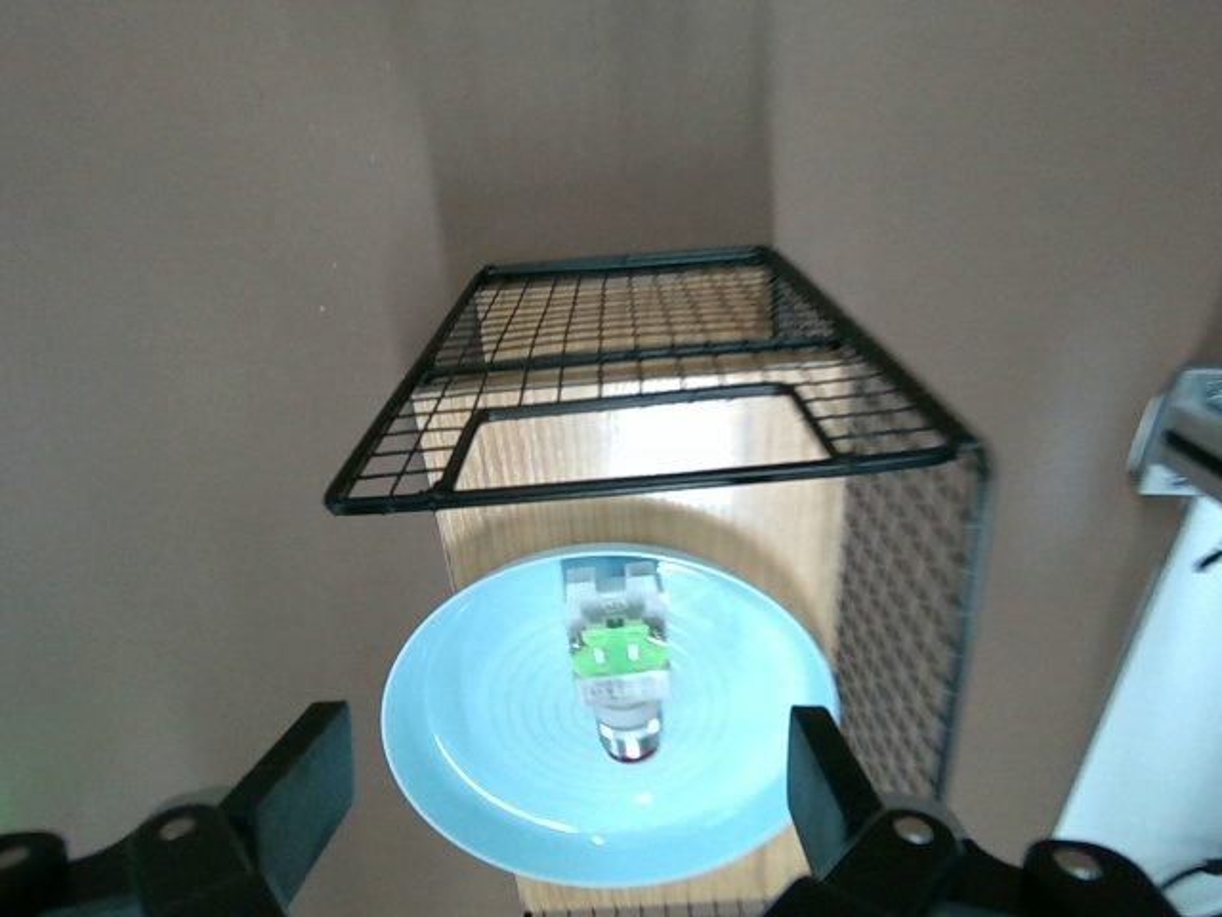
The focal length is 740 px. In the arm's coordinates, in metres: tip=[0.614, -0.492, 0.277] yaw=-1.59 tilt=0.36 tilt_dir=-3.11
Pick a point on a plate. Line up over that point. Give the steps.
Plate: pixel (493, 753)
Spot straight below the gripper: (581, 494)
Gap right in the image: about -0.044 m
Gap up in the image: about -0.129 m
Image right, in the arm's axes = (cos(yaw), sin(yaw)) = (cos(-1.59), sin(-1.59)) = (-0.019, -1.000)
Image up, in the arm's axes = (-sin(yaw), cos(yaw)) = (1.000, -0.019)
Move = gap right * image right + gap up * image up = -0.044 * (-0.019, -1.000) + (-0.129) * (1.000, -0.019) = (-0.128, 0.046) m
Goal = tip + move = (0.614, -0.492) + (-0.128, 0.046) = (0.486, -0.446) m
Distance to move = sqrt((-0.128)^2 + 0.046^2) = 0.136 m
Lined up already (within 0.02 m)? 0.136 >= 0.02, so no
